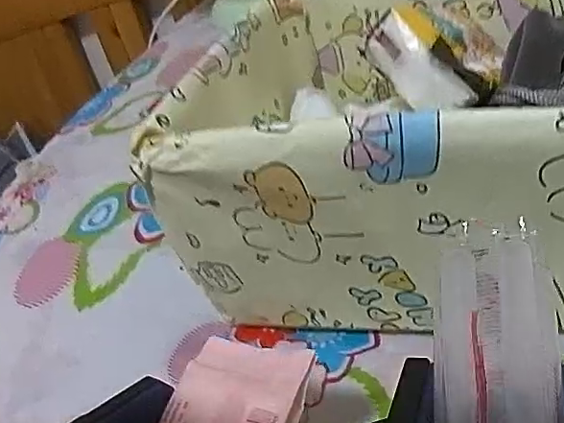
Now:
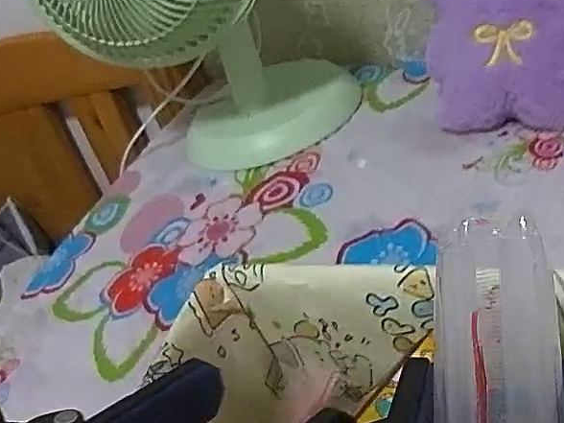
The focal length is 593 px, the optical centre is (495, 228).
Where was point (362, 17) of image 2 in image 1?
out of view
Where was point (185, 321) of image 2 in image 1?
[263, 6]
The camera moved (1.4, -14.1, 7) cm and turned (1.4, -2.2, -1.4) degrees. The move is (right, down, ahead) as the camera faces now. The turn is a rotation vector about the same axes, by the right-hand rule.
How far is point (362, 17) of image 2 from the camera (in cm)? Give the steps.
In image 1: out of view, so can't triangulate
Depth ≈ 55.9 cm
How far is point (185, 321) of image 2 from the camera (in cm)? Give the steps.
In image 1: (263, 6)
Lens distortion: too large to triangulate
Depth ≈ 19.8 cm
